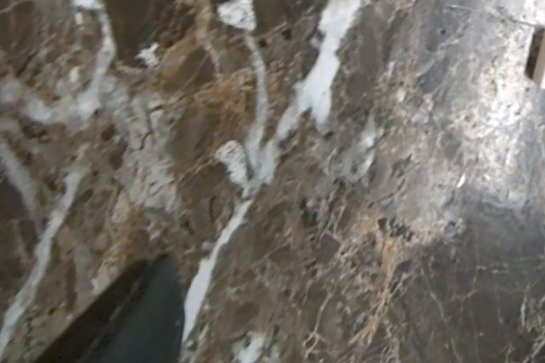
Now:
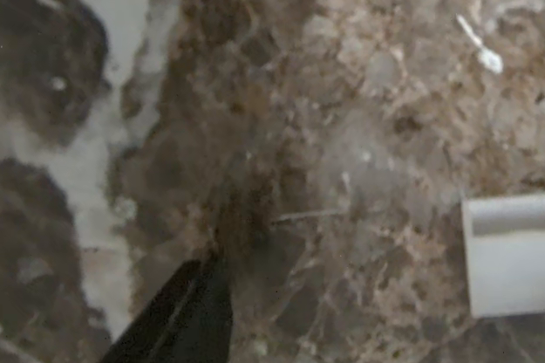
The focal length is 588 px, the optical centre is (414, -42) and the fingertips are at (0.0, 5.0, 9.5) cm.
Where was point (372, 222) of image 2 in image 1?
[497, 26]
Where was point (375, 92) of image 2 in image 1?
out of view
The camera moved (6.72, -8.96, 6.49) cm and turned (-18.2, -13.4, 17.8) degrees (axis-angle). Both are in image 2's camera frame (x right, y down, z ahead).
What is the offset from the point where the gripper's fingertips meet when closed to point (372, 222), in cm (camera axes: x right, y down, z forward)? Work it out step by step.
Same point in image 1: (497, 26)
Lens distortion: small
Corrected for the turn = (497, 26) rotated by (18.2, 13.4, -17.8) degrees = (635, -217)
Parallax in y = -217 - 222 = -439 px
Pixels from centre = -217 - (-42) = -175 px
Depth = (focal length * move down - pixels from centre * move ahead) / parallax = (588 * (-8.96) - (-175) * 6.49) / (-439) = (-5268.48 - (-1135.75)) / (-439) = -4132.73 / (-439) = 9.4 cm
Right of the camera: about -0.7 cm
Down from the camera: about 4.0 cm
From the fingertips = (right, down, depth) - fingertips = (-0.7, 4.0, 9.4) - (0.0, 5.0, 9.5) = (-0.7, -1.0, -0.1) cm
If I closed now, would that point be between the fingertips? maybe
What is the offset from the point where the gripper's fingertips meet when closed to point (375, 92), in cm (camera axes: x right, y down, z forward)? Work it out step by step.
Same point in image 1: out of view, so can't triangulate
Depth by eye: about 8.7 cm
Right of the camera = (x - centre x) * depth / focal length = (375 - 414) * 8.7 / 588 = -0.6 cm
Down from the camera = (y - centre y) * depth / focal length = (92 - (-42)) * 8.7 / 588 = 2.0 cm
From the fingertips = (right, down, depth) - fingertips = (-0.6, 2.0, 8.7) - (0.0, 5.0, 9.5) = (-0.6, -3.0, -0.8) cm
If I closed now, would that point be between the fingertips? no
